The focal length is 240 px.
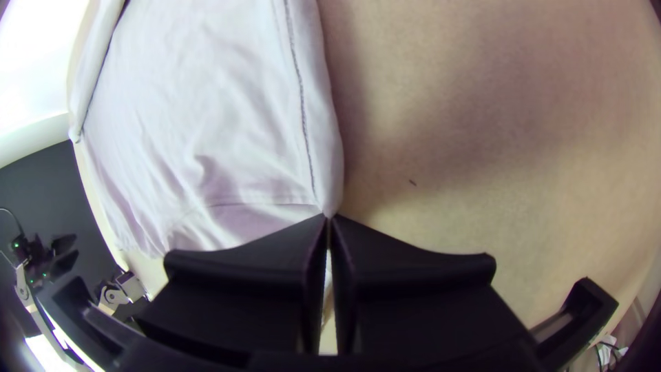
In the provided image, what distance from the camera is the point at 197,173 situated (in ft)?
0.466

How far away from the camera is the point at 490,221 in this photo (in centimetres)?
9.2

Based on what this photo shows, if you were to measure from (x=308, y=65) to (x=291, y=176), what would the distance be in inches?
2.13

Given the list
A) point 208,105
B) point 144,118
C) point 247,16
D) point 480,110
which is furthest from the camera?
point 144,118

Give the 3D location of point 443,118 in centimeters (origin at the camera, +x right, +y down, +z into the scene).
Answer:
(4.7, -1.6, 8.9)

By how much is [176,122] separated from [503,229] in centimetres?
21.1

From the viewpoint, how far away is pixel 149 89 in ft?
0.498

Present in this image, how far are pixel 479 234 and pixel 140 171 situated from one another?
281mm

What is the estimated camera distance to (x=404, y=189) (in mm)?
103

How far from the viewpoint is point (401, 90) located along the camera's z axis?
0.092 metres

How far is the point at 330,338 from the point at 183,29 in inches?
10.22

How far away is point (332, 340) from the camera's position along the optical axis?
0.501 ft

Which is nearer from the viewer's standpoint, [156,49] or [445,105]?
[445,105]

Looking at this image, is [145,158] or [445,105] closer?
[445,105]

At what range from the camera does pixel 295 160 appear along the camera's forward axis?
113 mm

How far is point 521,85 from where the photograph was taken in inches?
2.83

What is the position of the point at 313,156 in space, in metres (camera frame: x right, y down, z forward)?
(-0.007, 0.000, 0.107)

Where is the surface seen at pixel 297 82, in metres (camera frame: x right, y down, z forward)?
(-0.014, -0.033, 0.101)

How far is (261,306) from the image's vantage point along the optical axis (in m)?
0.035

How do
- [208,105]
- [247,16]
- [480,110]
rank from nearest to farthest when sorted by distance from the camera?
[480,110] < [247,16] < [208,105]

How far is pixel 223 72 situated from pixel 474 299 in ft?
0.466

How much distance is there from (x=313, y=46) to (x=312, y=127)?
3.6 centimetres
